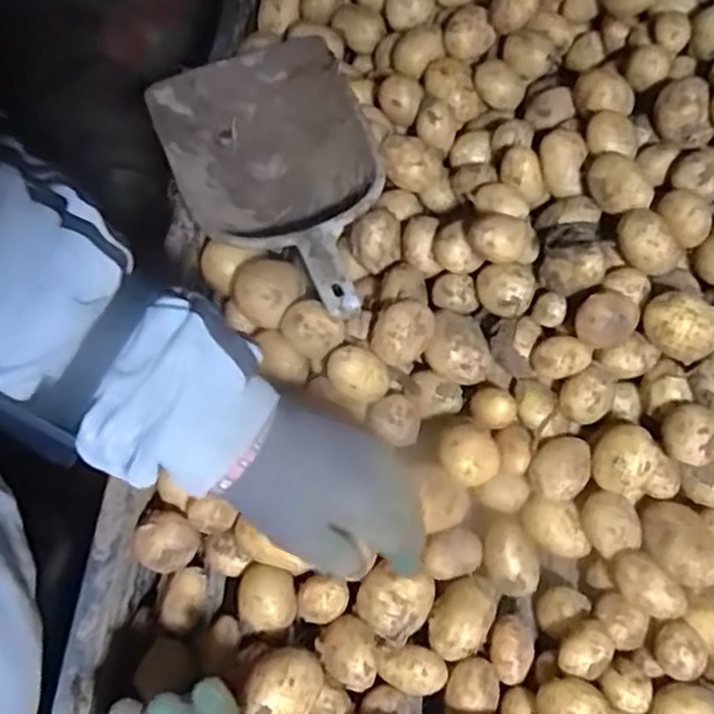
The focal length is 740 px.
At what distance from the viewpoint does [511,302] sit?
59.6cm

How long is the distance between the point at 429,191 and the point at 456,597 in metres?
0.380

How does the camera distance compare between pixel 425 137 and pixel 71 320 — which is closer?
pixel 71 320

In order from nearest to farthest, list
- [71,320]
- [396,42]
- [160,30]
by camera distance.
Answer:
[71,320] < [396,42] < [160,30]

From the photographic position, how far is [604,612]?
534 millimetres

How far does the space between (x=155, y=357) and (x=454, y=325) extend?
28.4 cm

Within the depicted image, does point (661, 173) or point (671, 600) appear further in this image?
point (661, 173)

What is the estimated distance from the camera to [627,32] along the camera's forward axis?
27.39 inches

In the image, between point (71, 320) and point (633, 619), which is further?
point (633, 619)

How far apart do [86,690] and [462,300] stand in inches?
15.94

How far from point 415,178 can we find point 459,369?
19.6cm

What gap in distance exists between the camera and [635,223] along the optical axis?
0.569m

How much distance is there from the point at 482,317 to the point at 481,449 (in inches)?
5.48

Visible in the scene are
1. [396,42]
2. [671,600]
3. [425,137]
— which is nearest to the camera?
[671,600]

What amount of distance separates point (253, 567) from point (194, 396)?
0.178 meters

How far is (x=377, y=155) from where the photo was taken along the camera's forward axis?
26.54 inches

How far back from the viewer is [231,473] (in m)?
0.432

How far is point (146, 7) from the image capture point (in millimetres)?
2102

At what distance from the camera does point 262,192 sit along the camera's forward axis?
0.719 meters

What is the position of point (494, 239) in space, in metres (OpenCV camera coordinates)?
(0.109, -0.093, 0.580)

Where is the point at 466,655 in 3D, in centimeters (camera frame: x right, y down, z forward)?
(7.8, 21.4, 52.2)

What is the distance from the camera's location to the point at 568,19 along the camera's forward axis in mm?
764

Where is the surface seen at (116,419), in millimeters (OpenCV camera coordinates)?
(-131, 34, 407)
